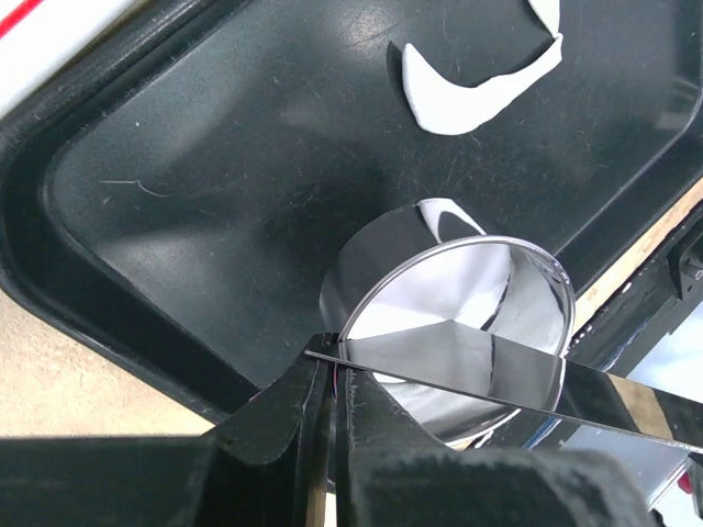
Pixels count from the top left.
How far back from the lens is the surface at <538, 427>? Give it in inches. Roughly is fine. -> The surface at <538, 427> appears at a camera distance of 15in.
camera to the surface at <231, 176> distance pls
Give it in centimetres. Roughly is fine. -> Measured from the camera, the surface at <231, 176> is 17cm away.
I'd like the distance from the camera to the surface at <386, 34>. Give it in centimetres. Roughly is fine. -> Looking through the camera, the surface at <386, 34> is about 17cm away.
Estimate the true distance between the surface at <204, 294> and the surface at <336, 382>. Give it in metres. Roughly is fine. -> Measured in 3D, the distance from the surface at <204, 294> to the surface at <336, 382> is 0.09m.
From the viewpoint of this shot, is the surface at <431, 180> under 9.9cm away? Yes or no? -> No
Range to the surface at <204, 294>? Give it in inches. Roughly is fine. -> The estimated depth of the surface at <204, 294> from the camera is 7in.
